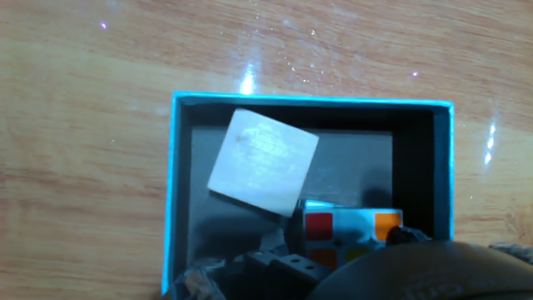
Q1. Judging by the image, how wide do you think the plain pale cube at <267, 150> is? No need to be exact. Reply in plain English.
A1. Best guess: 0.05 metres.

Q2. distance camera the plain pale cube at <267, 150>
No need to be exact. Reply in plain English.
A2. Depth: 0.20 metres.

